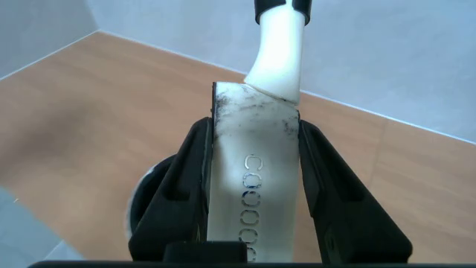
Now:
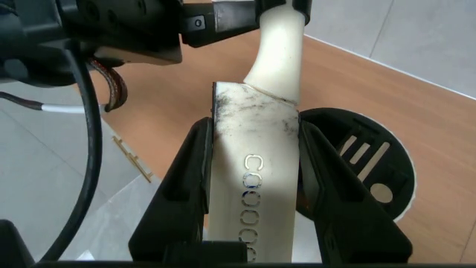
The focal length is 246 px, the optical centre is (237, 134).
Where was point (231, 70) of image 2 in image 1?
[144, 107]
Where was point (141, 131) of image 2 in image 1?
[43, 188]
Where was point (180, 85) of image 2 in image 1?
[89, 130]
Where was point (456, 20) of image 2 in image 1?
[320, 48]
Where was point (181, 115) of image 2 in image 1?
[90, 162]
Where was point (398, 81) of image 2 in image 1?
hidden
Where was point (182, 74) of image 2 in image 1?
[92, 117]
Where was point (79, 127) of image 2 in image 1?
out of view
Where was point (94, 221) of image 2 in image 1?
out of view
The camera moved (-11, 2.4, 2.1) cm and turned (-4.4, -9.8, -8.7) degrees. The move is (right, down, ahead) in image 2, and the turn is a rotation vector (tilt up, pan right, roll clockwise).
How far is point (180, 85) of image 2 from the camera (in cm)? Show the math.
In image 1: (89, 130)
Lens distortion: small
Corrected for the turn = (89, 130) rotated by (4.4, 9.8, 8.7) degrees = (144, 94)
Disparity in x = 144 - 180 = -36 px
Pixels from centre = 144 - 237 = -93 px
Depth = (focal length * move right - pixels from centre * move ahead) / disparity = (246 * (-11) - (-93) * 2.1) / (-36) = (-2706 - (-195.3)) / (-36) = -2510.7 / (-36) = 69.7 cm
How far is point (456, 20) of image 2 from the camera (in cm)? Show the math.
In image 1: (320, 48)
Lens distortion: small
Corrected for the turn = (320, 48) rotated by (4.4, 9.8, 8.7) degrees = (389, 37)
Disparity in x = 389 - 456 = -67 px
Pixels from centre = 389 - 237 = 152 px
Depth = (focal length * move right - pixels from centre * move ahead) / disparity = (246 * (-11) - 152 * 2.1) / (-67) = (-2706 - 319.2) / (-67) = -3025.2 / (-67) = 45.2 cm
